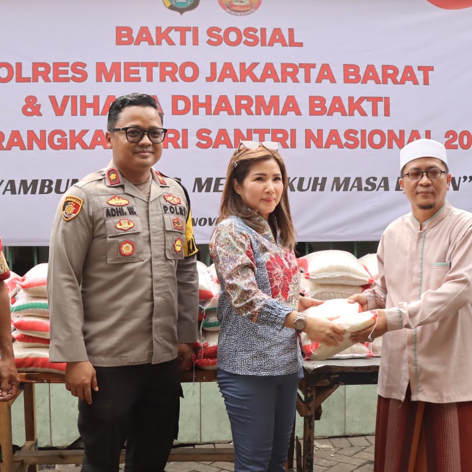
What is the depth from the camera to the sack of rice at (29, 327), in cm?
324.0
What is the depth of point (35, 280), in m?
3.324
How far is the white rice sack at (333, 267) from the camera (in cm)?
352.9
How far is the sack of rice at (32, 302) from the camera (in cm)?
329.3
